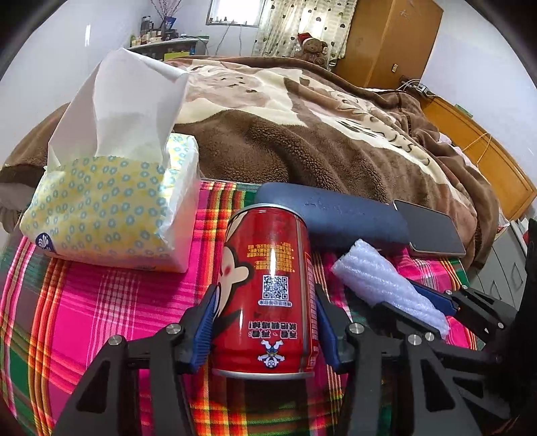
the red can aperture needed (cm) ... 4.9
nearest to cam (the tissue pack at column 109, row 211|the brown blanket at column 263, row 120) ... tissue pack
dist the phone at column 435, row 236 to the tissue pack at column 109, row 211 (cm) ... 31.1
the red can at column 265, row 312–the brown blanket at column 263, row 120 distance (cm) ... 30.0
